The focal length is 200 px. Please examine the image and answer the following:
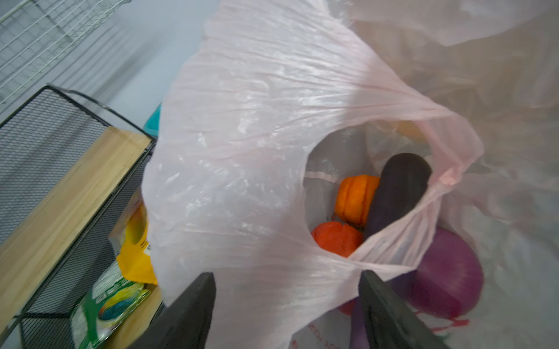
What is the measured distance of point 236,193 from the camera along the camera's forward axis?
0.12 meters

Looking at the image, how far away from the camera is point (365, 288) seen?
7.7cm

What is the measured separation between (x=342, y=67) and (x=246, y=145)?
0.07 meters

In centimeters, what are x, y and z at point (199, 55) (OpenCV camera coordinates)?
(-4.9, -6.4, 11.6)

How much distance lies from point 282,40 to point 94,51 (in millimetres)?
482

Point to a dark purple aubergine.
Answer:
(396, 190)

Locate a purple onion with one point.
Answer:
(447, 271)

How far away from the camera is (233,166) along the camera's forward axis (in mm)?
115

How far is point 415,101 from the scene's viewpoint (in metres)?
0.11

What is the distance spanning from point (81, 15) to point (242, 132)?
33.7cm

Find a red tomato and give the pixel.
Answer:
[335, 238]

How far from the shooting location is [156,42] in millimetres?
454

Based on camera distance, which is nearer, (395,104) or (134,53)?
(395,104)

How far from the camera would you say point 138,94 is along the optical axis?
45.2cm

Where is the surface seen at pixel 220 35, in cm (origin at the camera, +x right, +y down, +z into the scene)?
(-3.7, -7.5, 11.6)

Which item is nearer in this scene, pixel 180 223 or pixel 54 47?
pixel 180 223

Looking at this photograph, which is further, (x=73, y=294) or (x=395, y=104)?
(x=73, y=294)

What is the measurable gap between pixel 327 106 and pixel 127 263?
33.7 centimetres

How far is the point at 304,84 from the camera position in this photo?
114mm

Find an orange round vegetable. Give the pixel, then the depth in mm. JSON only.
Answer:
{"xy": [355, 196], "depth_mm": 219}

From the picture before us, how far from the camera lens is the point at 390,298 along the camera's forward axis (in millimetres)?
64
